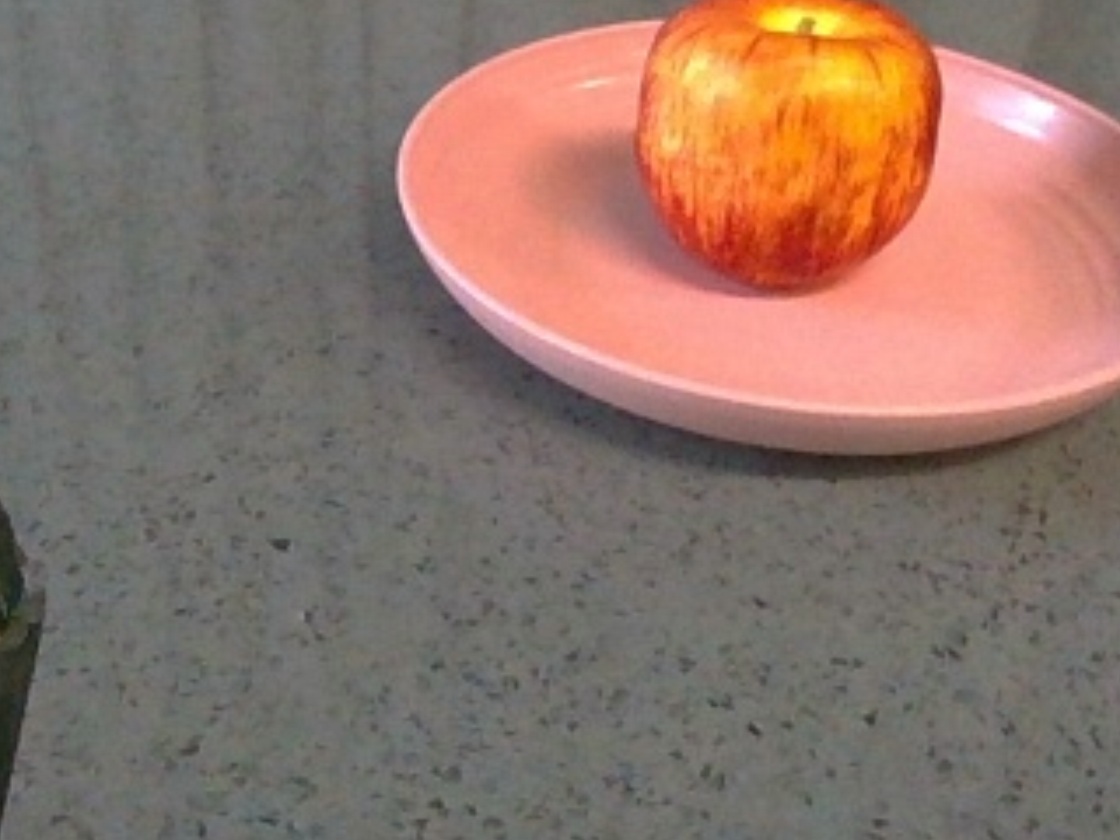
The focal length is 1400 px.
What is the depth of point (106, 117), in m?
0.438
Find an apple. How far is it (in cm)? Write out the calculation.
Location: (789, 96)
Opposite edges: (635, 136), (936, 136)
Apparent span = 936 − 635 = 301 px
True span ≈ 6.8 cm
Distance = focal length × true span / apparent span = 1400 × 6.8 / 301 = 31.6 cm
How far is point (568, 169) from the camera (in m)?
0.390
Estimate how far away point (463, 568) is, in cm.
26.6
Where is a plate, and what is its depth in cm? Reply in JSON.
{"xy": [1055, 264], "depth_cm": 34.6}
